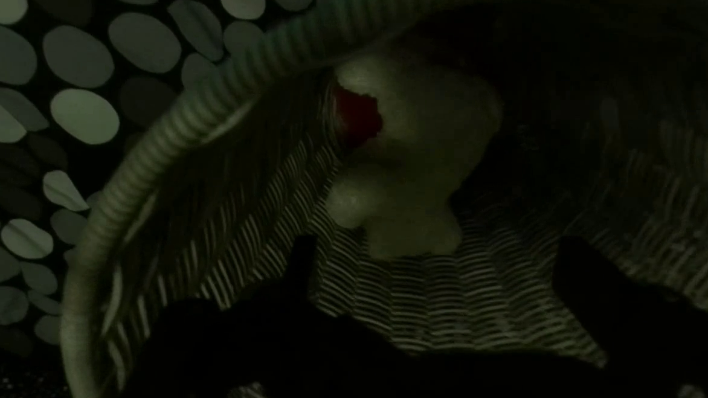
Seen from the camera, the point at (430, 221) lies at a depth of 0.323 m.
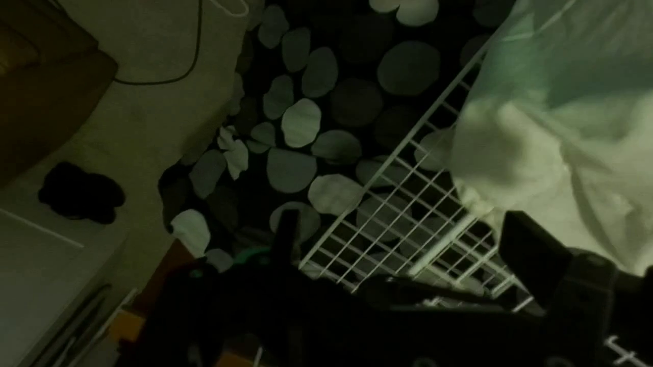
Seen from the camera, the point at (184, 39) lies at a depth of 1.233 m.
